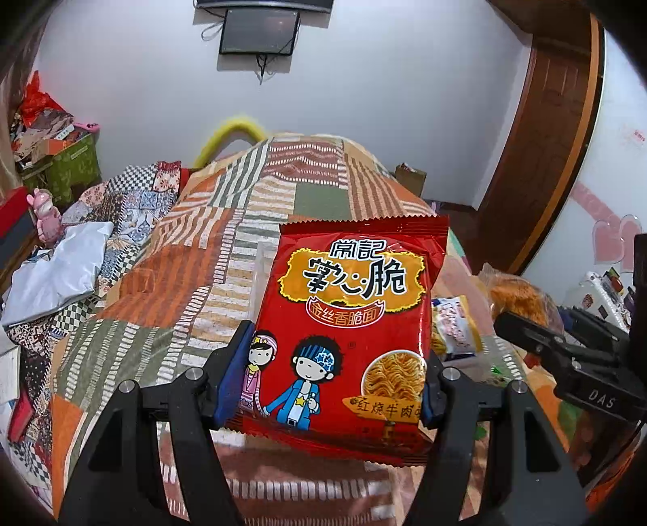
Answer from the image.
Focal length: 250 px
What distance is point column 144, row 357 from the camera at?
Looks like 0.194 m.
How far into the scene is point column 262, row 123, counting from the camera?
Somewhere near 1.276 m.
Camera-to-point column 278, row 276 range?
0.115 m from the camera.
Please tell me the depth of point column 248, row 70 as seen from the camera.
About 1.029 m.
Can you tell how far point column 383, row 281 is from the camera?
I'd say 0.100 m.
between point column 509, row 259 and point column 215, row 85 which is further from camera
Point column 509, row 259 sits farther back.
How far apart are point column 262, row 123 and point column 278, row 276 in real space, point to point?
Best guess: 1.462 m.
